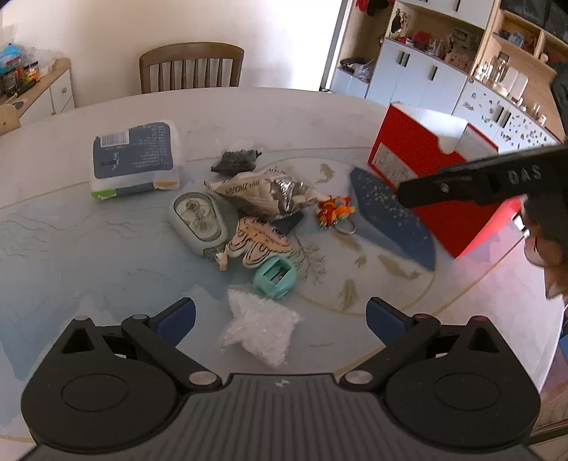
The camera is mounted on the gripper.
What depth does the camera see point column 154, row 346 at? About 7.4 cm
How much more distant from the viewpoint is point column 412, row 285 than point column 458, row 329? About 16.9 cm
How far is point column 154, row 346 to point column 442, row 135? About 55.4 cm
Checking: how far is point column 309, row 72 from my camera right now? About 124.8 cm
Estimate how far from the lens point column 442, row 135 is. About 42.8 cm
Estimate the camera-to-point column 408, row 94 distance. About 198.7 cm
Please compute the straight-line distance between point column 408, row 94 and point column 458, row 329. About 256.3 cm
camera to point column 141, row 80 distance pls About 82.3 cm
